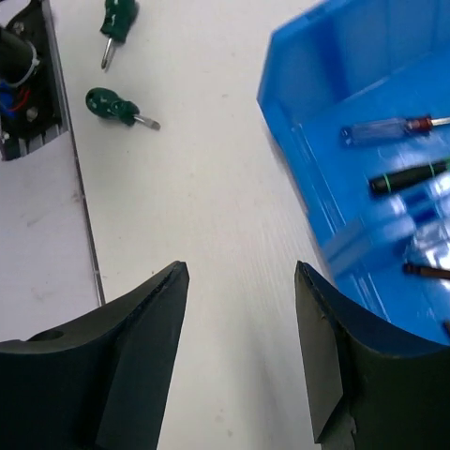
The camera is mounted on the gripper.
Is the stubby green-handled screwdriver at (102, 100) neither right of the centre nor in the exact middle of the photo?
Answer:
yes
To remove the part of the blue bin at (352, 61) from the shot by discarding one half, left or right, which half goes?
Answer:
right
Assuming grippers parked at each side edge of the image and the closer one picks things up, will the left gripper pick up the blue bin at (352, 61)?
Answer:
no
